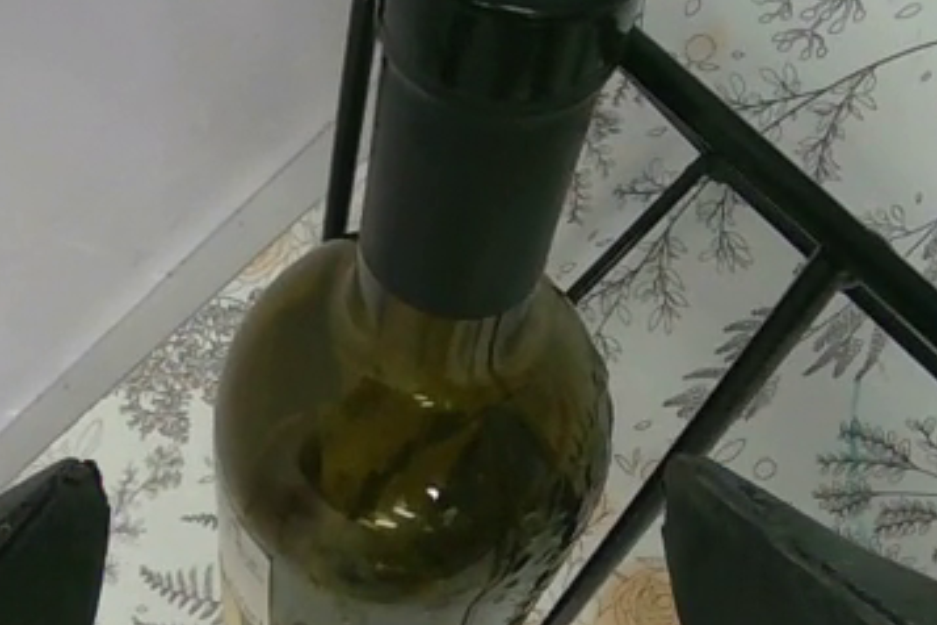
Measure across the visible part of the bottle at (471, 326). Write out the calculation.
True size ≈ 6.1 cm
Edge pixels: (253, 308), (590, 336)
Apparent size = √((590 − 253)² + (336 − 308)²) = 338 px
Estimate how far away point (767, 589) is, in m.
0.109
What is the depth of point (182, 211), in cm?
41.6
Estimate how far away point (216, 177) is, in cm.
40.9
